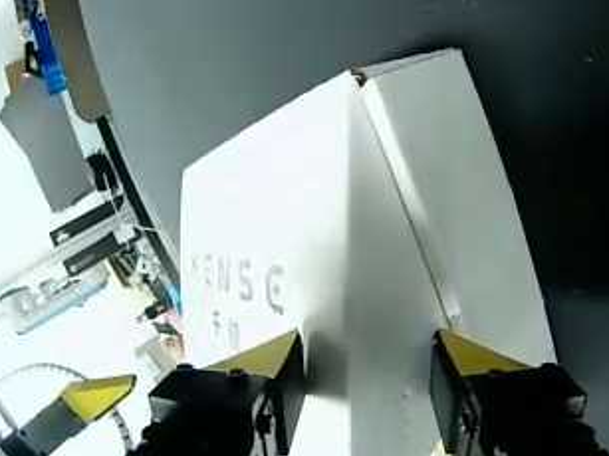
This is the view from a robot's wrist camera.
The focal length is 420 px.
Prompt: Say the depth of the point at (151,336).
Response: The camera is 3.112 m from the point at (151,336).

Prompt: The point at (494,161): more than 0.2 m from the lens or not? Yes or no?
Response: No.

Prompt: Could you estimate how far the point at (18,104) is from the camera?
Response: About 2.475 m.

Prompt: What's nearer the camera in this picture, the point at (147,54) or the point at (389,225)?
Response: Going with the point at (389,225).

